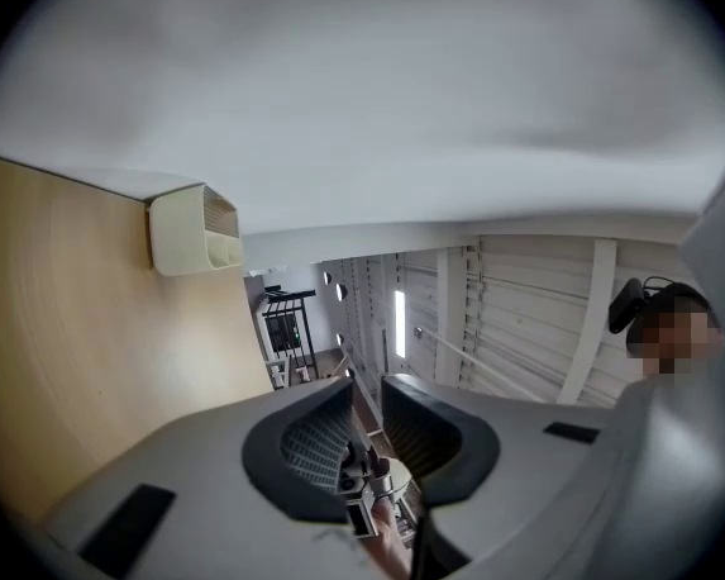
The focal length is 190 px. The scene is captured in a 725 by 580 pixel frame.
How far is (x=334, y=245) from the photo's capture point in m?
1.355

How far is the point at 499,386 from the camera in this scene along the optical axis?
1922mm

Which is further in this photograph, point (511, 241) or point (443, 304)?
point (443, 304)

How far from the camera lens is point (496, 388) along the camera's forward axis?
1963 millimetres

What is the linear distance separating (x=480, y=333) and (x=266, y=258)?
7.908 ft

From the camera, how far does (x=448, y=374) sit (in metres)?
2.518

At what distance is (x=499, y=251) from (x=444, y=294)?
77.2 centimetres

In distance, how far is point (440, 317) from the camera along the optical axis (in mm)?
2309

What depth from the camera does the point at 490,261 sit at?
181.9 cm

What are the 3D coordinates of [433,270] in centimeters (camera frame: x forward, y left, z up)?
(276.7, -106.2, 29.3)

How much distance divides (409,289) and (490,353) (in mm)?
1838

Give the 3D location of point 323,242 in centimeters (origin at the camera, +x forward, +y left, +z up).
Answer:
(132.5, 27.9, 34.1)

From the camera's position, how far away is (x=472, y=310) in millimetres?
2188

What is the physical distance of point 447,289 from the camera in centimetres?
212.1

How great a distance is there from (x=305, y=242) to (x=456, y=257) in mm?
1655

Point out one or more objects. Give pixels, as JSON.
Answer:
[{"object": "container", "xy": [192, 229]}]
